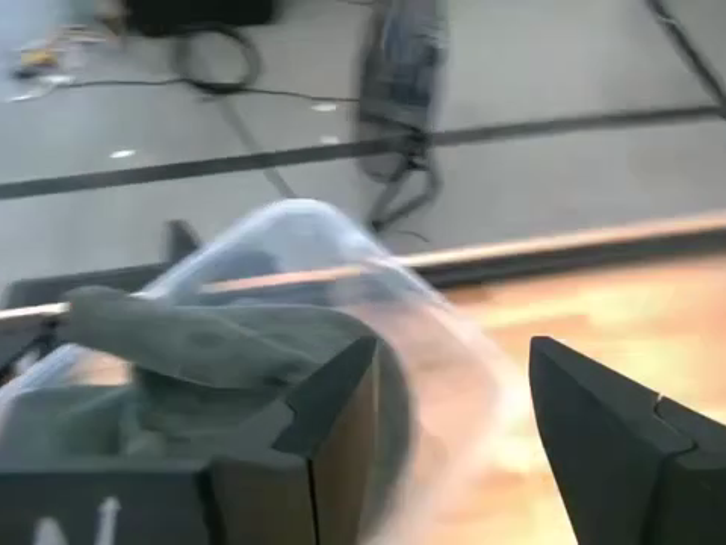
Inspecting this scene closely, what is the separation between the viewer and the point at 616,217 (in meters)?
1.466

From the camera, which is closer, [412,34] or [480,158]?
[412,34]

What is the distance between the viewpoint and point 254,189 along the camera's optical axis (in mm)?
1659

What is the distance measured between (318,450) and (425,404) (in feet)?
1.079

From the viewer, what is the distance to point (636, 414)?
0.216 feet

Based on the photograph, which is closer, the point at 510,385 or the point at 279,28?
the point at 510,385

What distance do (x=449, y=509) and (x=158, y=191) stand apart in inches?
63.24

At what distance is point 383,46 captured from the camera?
135.9 cm

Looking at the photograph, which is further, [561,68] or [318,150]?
[561,68]

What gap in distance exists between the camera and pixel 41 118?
1.945 meters

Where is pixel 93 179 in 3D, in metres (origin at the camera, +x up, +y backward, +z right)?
(0.315, -1.755, -0.911)

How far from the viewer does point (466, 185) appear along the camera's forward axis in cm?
158.8

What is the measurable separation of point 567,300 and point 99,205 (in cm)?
166.2

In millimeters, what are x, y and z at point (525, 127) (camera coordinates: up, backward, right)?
(520, -1716, 586)

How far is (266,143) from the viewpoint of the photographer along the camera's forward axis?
1.760m

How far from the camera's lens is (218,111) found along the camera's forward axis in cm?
187.8

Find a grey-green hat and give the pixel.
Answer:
(183, 341)

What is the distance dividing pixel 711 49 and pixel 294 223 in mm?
2362
